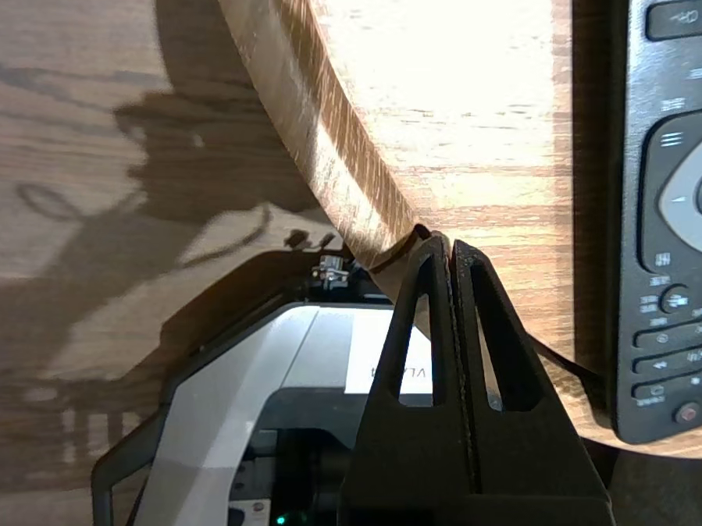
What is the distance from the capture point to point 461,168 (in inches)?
5.02

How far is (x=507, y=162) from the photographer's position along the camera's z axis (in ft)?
0.419

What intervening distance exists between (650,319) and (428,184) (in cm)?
7.1

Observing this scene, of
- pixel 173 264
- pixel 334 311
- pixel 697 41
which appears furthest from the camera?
pixel 173 264

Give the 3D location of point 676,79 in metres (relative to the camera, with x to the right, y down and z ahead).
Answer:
(0.073, -0.041, 0.107)

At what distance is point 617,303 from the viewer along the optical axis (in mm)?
129

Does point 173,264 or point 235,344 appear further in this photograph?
point 173,264

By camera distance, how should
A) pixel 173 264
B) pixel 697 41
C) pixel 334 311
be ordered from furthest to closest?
pixel 173 264 > pixel 334 311 > pixel 697 41

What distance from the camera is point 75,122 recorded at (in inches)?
26.48

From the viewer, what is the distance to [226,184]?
713mm

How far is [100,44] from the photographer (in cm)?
65.0

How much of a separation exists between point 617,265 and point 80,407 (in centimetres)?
84.9

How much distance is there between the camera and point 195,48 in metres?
0.659

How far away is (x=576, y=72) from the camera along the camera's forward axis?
119 millimetres

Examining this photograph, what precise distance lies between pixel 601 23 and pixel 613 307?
2.84 inches

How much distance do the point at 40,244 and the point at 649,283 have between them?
0.763m

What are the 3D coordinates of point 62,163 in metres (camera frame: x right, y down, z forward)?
(-0.362, -0.126, 0.685)

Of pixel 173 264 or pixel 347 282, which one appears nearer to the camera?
pixel 347 282

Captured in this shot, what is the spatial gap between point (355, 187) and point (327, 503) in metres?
0.611

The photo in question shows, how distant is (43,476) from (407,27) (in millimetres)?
943

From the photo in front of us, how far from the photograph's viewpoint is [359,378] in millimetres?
540

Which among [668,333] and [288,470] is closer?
[668,333]

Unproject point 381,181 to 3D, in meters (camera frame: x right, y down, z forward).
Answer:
(0.008, -0.020, 0.124)
